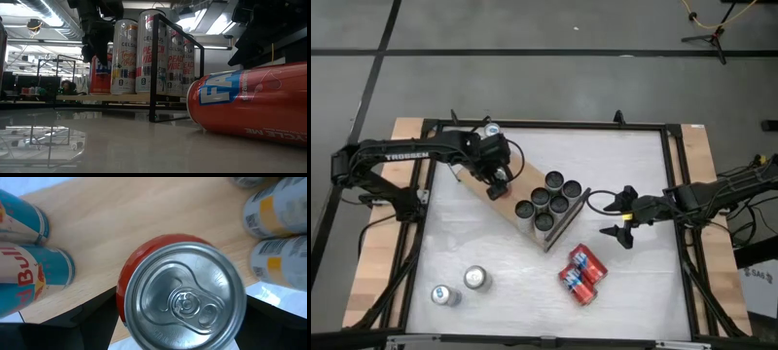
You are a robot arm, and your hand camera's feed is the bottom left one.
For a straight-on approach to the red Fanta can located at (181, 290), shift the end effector 0.2 cm to the right and 2.0 cm up.
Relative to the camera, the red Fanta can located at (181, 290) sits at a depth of 7.2 cm.
